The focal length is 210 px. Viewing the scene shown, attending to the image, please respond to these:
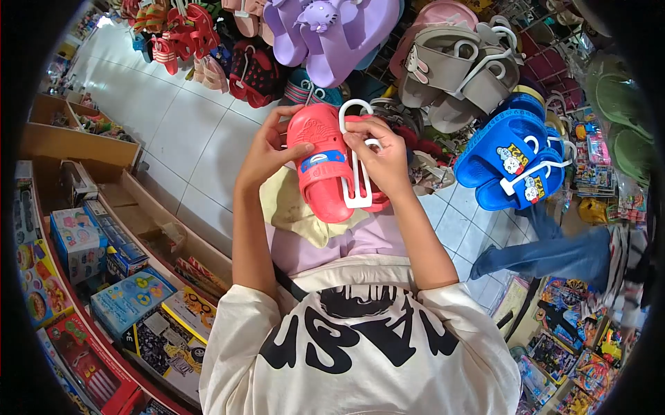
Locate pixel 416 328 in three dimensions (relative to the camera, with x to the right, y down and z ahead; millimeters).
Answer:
(91, 132, 209)

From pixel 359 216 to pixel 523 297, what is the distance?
1.77 m

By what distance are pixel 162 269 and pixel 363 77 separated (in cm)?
81.8

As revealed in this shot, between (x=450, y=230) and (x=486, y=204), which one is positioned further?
(x=450, y=230)

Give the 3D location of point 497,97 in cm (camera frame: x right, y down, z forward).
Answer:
(24.4, -18.0, 22.0)

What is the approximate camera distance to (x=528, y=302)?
112.2 cm

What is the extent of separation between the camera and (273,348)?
0.20 metres

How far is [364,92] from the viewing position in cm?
64.2

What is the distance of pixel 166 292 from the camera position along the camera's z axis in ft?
1.20

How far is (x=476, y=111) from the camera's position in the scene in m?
0.29

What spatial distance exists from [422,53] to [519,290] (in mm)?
1776

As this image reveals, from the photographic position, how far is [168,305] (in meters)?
0.31

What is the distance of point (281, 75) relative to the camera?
1.867ft

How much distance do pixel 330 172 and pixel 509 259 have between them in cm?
117.5

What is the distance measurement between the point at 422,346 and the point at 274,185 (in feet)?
1.13

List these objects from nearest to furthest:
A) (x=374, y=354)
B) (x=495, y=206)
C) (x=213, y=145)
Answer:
(x=374, y=354) → (x=495, y=206) → (x=213, y=145)

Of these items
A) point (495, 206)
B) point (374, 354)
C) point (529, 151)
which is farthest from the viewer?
point (495, 206)

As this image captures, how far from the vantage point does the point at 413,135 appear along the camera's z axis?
60.4cm

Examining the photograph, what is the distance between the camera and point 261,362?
0.18 m

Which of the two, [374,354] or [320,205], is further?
[320,205]

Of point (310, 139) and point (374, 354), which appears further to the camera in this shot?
point (310, 139)

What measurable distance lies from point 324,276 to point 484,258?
112.1cm

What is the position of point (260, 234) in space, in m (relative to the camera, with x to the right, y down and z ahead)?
(-0.119, 0.031, 0.310)
